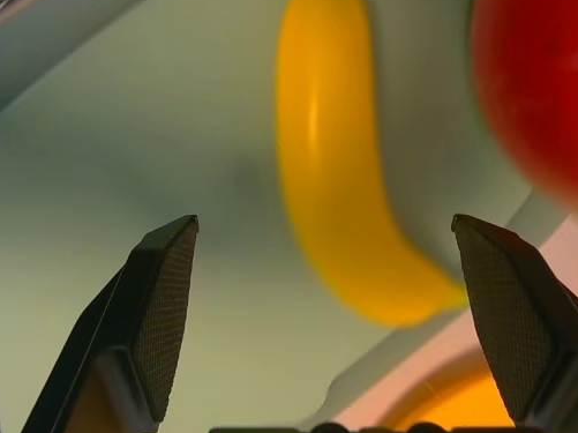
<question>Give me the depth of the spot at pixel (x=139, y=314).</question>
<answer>The depth is 8.5 centimetres.</answer>
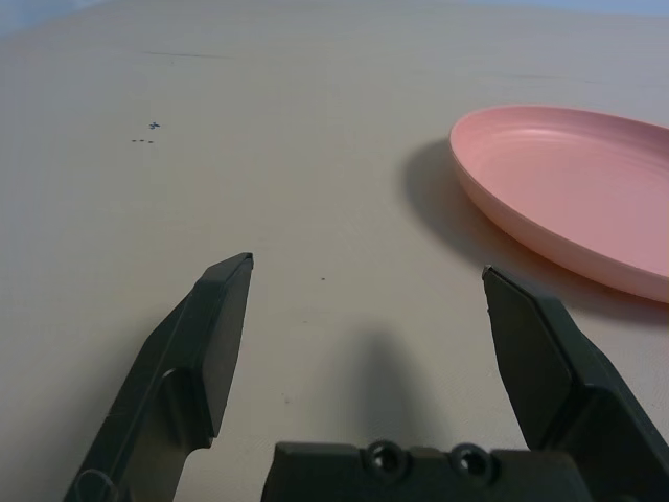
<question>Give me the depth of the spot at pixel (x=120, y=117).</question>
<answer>The depth is 29.1 centimetres.</answer>
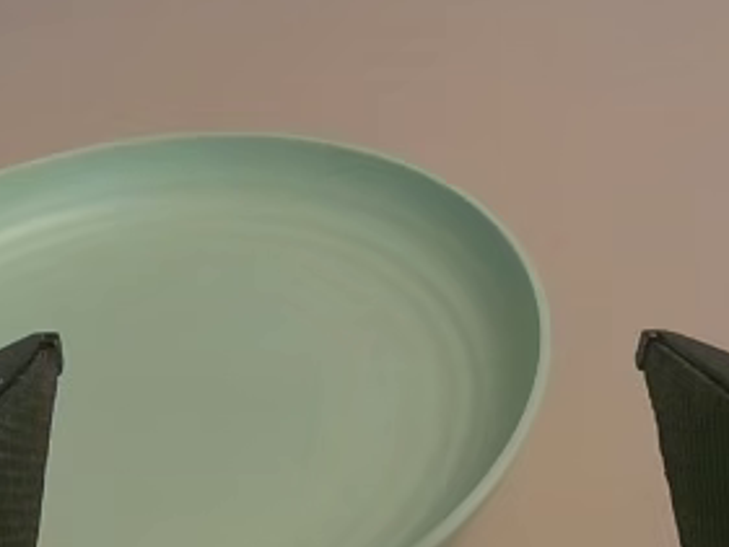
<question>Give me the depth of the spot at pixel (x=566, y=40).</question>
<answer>The depth is 41.3 centimetres.</answer>
